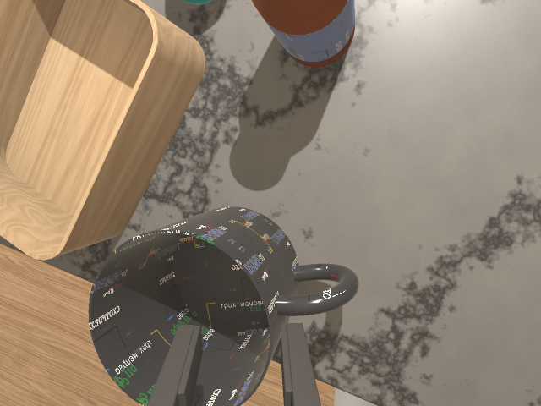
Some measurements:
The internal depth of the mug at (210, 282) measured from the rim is 8.6 centimeters.
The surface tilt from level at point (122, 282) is 89°.
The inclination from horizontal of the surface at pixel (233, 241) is 89°.
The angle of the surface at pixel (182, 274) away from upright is 90°.
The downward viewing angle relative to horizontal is 75°.
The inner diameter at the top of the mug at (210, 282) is 9.3 centimeters.
